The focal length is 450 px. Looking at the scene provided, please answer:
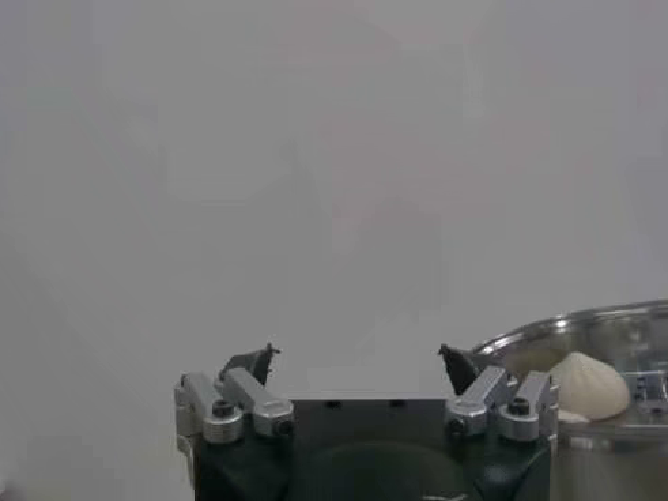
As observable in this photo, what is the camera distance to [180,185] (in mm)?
641

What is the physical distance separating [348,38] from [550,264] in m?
0.458

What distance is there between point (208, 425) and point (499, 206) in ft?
2.034

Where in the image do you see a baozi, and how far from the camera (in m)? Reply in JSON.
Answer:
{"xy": [587, 385], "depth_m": 0.417}

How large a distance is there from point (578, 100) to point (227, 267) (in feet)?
1.935

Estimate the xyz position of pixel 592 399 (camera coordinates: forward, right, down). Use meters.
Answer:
(0.411, 0.240, 0.138)

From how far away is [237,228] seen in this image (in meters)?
0.651

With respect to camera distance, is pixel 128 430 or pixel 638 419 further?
pixel 128 430

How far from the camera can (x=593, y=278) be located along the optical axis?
69.6 centimetres

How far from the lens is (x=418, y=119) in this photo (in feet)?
2.189

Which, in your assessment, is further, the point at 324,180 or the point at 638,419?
the point at 324,180

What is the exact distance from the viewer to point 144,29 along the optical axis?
2.062 feet

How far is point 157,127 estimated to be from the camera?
635mm

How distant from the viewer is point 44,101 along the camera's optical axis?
2.029 ft

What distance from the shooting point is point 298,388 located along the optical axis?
2.208ft

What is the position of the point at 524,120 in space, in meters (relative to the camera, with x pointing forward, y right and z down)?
(0.679, 0.290, -0.198)

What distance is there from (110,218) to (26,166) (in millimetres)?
134
